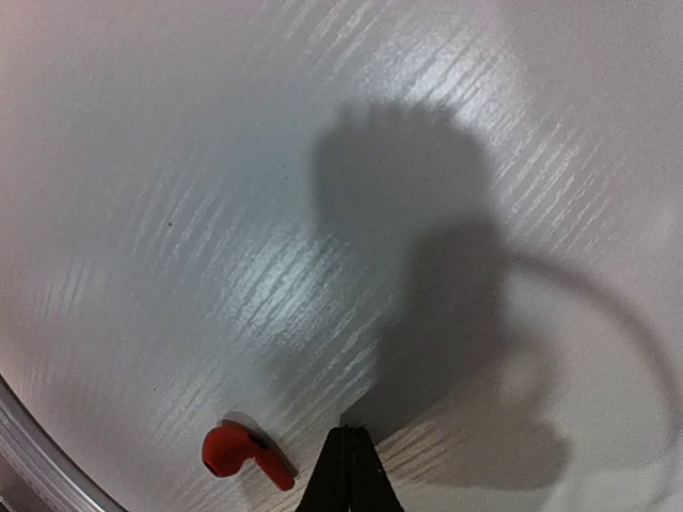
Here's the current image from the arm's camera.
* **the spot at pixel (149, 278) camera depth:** 0.094 m
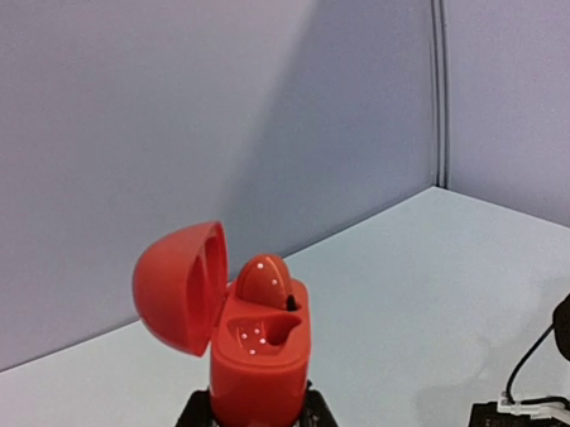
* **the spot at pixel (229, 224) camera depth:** 0.701 m
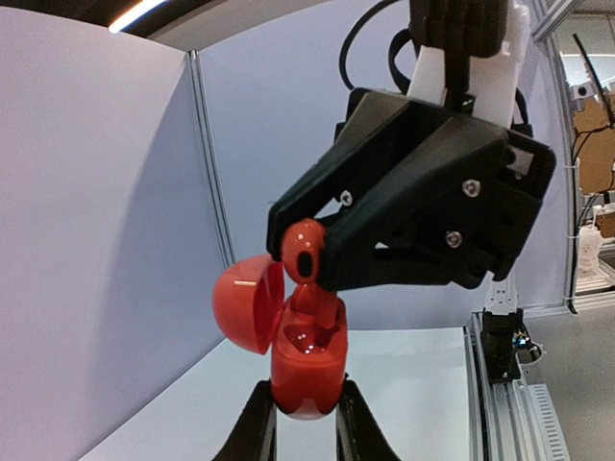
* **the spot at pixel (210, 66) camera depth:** 0.946 m
